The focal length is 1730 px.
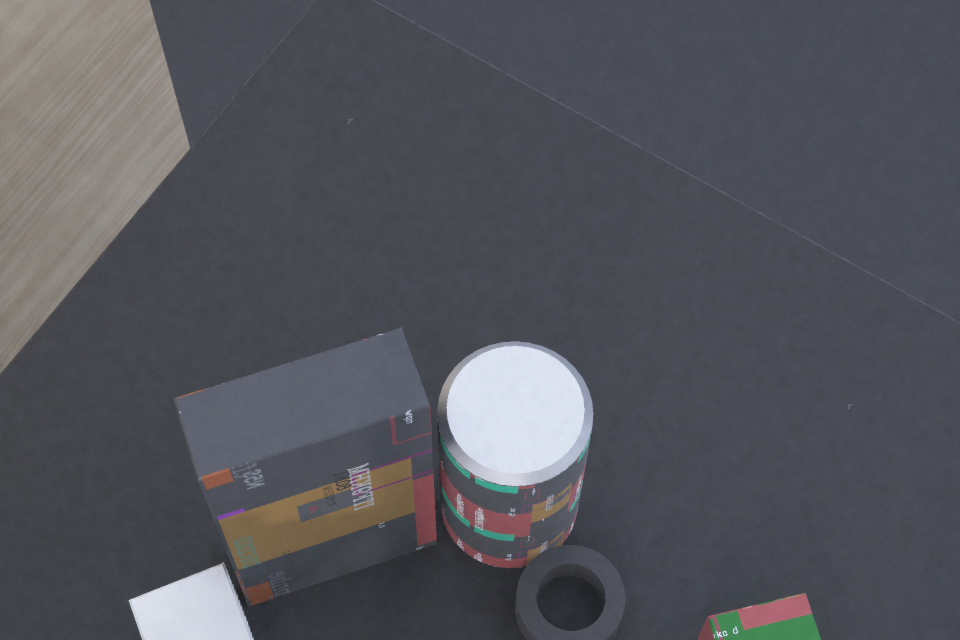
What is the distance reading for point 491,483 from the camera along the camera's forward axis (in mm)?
721

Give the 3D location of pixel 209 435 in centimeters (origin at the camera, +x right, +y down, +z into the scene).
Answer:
(-10.4, 4.5, 66.8)

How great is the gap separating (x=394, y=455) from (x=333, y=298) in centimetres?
19.5

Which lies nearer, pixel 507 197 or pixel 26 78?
pixel 507 197

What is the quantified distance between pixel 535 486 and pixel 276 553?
0.12m

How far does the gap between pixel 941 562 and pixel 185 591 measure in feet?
1.17

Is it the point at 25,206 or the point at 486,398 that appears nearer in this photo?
the point at 486,398

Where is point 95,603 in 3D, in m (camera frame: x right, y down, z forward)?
(-0.181, 0.134, 0.818)

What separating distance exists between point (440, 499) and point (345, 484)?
0.12 metres

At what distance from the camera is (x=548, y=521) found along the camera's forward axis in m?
0.77

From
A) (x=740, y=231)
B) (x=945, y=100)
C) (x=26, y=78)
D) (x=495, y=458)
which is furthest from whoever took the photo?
(x=945, y=100)

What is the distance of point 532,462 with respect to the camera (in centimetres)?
72.0

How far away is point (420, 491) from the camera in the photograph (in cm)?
75.7

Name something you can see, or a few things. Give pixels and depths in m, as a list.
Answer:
- box (316, 464): 0.688 m

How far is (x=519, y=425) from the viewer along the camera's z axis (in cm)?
72.7

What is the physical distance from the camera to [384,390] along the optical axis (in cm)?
67.7

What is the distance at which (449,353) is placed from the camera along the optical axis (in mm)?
874

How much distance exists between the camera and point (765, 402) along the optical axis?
0.86m
